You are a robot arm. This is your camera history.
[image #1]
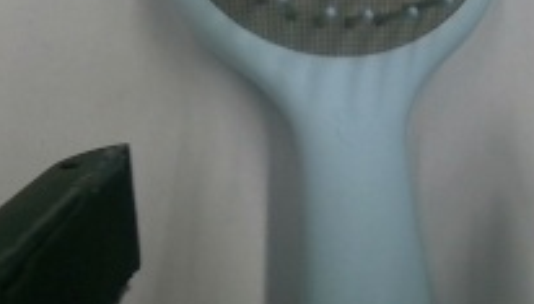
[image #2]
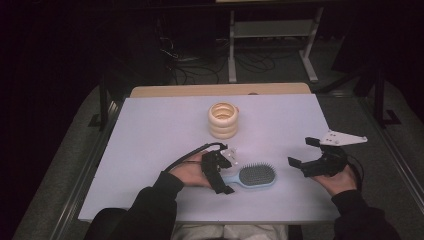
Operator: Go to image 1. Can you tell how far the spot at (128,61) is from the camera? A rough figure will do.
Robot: about 126 mm
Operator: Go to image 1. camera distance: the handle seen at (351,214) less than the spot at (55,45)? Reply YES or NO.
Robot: YES
